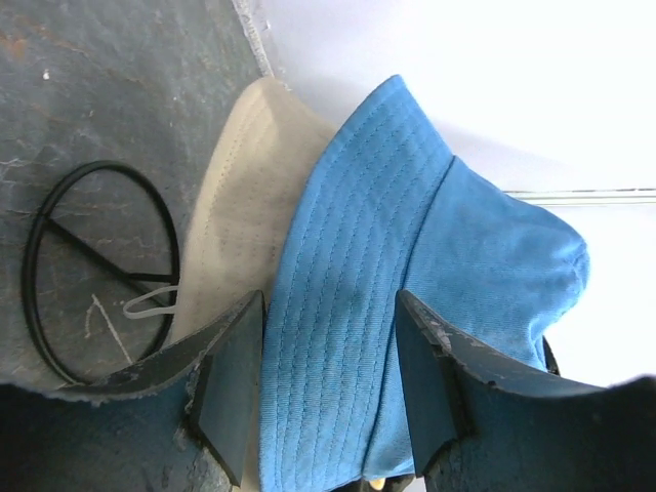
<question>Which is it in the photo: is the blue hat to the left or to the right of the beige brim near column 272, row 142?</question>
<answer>right</answer>
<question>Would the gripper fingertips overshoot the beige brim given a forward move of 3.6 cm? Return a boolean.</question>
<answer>false</answer>
